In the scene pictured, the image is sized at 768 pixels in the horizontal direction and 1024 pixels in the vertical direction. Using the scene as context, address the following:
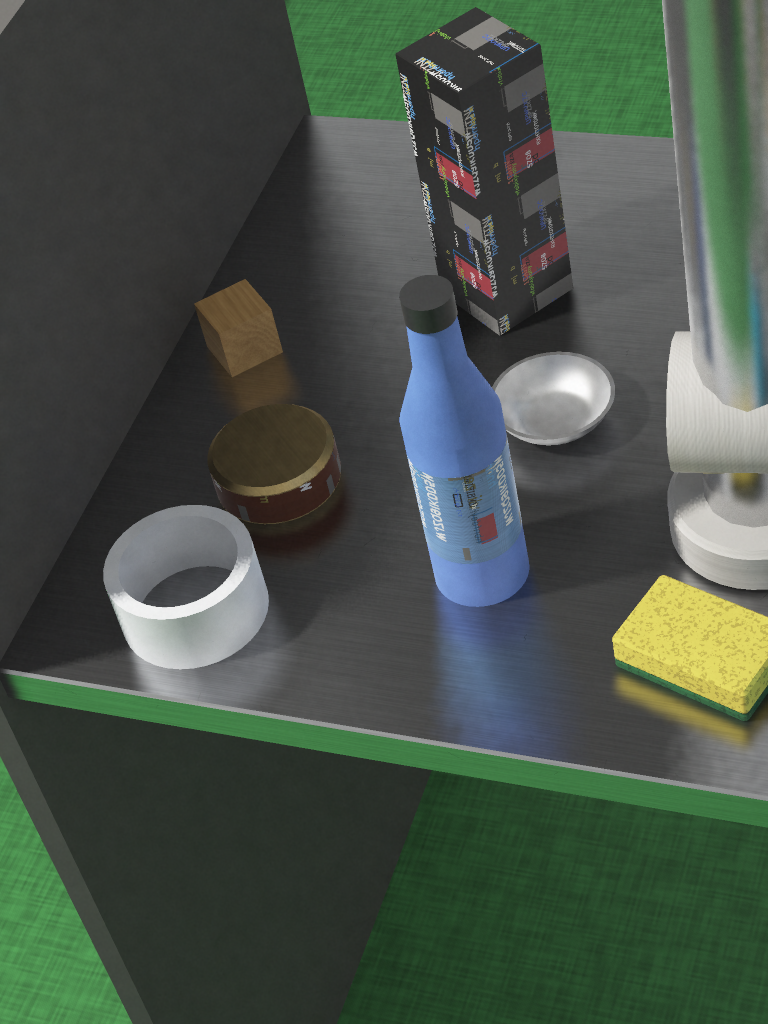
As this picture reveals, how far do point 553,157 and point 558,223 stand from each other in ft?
0.180

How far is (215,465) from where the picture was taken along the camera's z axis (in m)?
1.377

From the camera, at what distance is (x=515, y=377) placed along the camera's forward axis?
1412 millimetres

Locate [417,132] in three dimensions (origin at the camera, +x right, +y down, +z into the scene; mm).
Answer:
(22, -253, 1400)

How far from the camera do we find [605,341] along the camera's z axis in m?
1.448

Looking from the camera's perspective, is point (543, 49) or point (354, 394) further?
point (543, 49)

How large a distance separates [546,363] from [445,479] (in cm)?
22.2

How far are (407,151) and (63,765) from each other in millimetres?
549

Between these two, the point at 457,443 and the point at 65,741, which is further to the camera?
the point at 65,741

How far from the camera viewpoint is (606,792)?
3.987 feet

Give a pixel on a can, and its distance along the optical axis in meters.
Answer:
[274,463], 1.369 meters

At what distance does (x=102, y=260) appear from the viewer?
1401 millimetres

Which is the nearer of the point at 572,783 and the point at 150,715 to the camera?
the point at 572,783

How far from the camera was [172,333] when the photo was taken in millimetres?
1514

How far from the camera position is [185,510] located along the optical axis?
133.4 centimetres

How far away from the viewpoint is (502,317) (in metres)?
1.460

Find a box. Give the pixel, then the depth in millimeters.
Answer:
(487,167), 1373 millimeters

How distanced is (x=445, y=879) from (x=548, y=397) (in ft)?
2.782

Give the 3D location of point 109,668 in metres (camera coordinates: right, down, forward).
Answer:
(-0.172, 0.098, 1.318)
